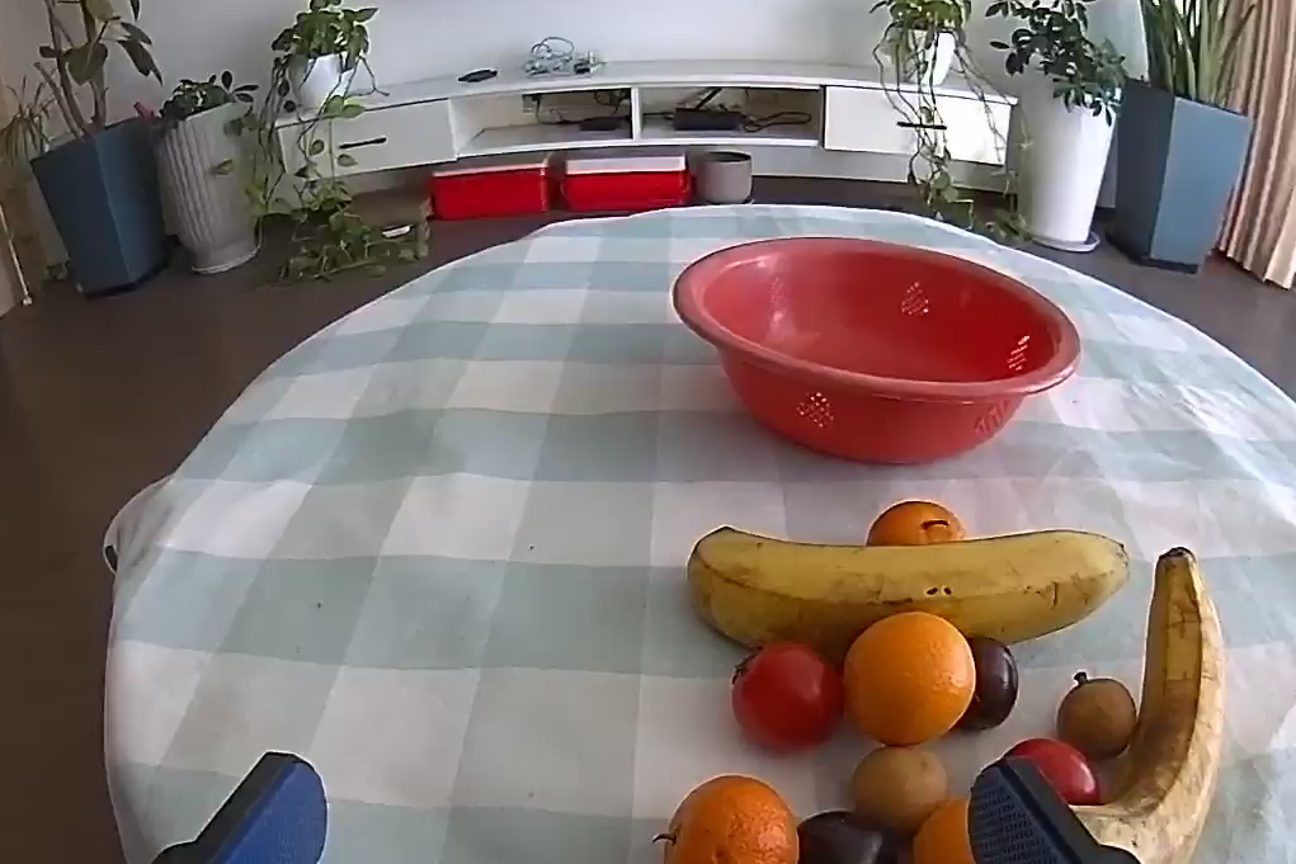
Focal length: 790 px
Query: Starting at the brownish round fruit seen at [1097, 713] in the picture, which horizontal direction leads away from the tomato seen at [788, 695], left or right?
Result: right
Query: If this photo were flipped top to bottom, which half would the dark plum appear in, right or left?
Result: right
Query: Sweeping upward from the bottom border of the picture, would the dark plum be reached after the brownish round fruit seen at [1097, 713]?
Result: no
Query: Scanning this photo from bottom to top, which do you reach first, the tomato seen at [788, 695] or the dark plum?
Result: the dark plum
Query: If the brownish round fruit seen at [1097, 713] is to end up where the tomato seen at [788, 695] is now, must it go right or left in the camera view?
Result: left
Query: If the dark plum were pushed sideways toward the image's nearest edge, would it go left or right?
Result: right
